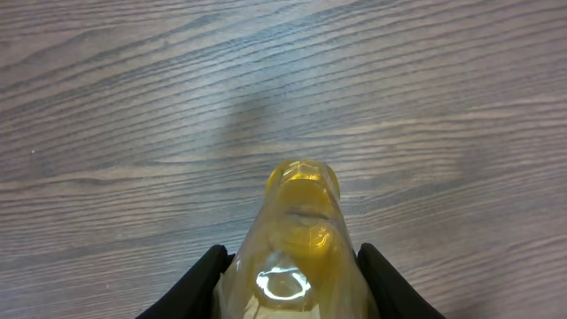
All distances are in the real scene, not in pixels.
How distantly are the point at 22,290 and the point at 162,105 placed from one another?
0.230m

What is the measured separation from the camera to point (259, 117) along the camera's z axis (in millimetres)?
273

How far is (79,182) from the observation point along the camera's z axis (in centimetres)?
26.6

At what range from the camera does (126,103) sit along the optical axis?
0.847ft

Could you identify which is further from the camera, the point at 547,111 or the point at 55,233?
the point at 547,111

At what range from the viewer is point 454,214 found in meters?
0.315

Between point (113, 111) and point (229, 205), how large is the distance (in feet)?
0.446

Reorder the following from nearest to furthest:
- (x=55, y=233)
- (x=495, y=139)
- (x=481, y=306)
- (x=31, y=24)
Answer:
(x=31, y=24) → (x=55, y=233) → (x=495, y=139) → (x=481, y=306)

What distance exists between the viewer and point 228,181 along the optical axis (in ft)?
0.923

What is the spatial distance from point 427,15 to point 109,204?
0.353m

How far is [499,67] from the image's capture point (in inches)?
11.40

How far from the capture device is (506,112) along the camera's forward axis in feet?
0.983

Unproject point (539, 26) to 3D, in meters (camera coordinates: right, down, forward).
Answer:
(0.256, -0.135, 0.286)

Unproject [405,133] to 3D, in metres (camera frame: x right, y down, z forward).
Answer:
(0.123, -0.027, 0.292)

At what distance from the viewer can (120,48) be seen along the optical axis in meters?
0.249

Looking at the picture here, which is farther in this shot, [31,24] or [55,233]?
[55,233]

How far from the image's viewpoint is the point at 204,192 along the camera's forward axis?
281mm

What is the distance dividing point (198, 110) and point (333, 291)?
0.755 feet

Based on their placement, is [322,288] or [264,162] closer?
[322,288]

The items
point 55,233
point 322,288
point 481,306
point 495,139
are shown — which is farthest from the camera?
point 481,306

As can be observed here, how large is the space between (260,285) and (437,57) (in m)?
0.293

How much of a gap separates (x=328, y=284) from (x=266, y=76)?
22.6cm

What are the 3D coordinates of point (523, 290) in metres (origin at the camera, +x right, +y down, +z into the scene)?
(0.289, 0.157, 0.344)
